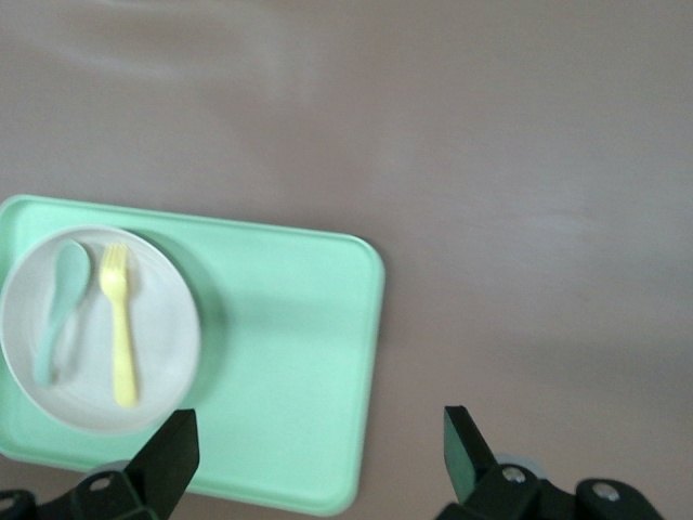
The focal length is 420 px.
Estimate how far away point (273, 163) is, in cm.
38.3
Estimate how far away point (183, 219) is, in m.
0.394
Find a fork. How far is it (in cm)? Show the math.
Pixel: (114, 262)
Edge pixels: (111, 244), (123, 406)
Size in pixels = √((123 − 111)² + (406 − 244)²) = 162 px
Physical size ≈ 15.9 cm
Distance from the camera = focal length × physical size ÷ size in pixels = 420 × 15.9 ÷ 162 = 41.2 cm
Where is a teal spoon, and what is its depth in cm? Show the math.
Pixel: (73, 265)
Edge pixels: (48, 386), (77, 243)
Size in pixels = √((77 − 48)² + (386 − 243)²) = 146 px
Physical size ≈ 14.6 cm
Distance from the camera = focal length × physical size ÷ size in pixels = 420 × 14.6 ÷ 146 = 42.0 cm
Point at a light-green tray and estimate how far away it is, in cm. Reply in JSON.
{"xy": [287, 297], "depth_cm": 39.0}
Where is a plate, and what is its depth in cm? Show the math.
Pixel: (165, 324)
Edge pixels: (100, 225), (100, 431)
Size in pixels = 431 − 225 = 206 px
Physical size ≈ 19.8 cm
Distance from the camera = focal length × physical size ÷ size in pixels = 420 × 19.8 ÷ 206 = 40.4 cm
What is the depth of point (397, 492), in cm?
39.8
